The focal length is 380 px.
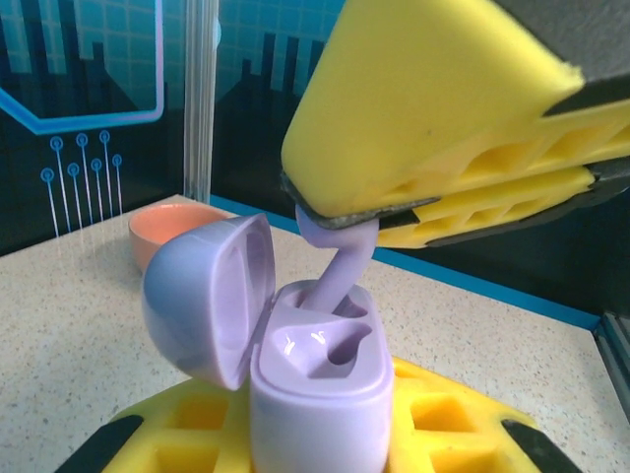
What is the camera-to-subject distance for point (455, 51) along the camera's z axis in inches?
1.86

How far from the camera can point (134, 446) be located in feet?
0.186

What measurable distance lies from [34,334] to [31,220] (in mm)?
205

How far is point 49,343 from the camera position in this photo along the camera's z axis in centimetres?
35.5

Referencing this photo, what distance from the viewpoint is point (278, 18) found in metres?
0.611

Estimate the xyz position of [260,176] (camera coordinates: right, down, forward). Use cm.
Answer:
(-10.3, -11.1, 72.5)

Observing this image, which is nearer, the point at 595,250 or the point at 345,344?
the point at 345,344

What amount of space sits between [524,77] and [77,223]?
638 millimetres

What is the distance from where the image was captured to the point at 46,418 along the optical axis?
0.289m

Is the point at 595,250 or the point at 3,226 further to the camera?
the point at 595,250

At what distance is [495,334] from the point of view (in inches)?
18.69

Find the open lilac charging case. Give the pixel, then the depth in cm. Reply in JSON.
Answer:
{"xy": [317, 390], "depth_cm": 5.1}

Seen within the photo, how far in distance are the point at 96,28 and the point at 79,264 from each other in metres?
0.314

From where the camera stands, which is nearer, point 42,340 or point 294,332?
point 294,332

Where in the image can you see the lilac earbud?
[337,257]

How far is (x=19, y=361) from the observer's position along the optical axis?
33.2 centimetres

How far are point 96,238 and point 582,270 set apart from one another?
0.707 meters

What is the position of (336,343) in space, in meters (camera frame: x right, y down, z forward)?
(0.004, 0.019, 0.066)

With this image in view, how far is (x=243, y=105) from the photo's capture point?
2.254ft
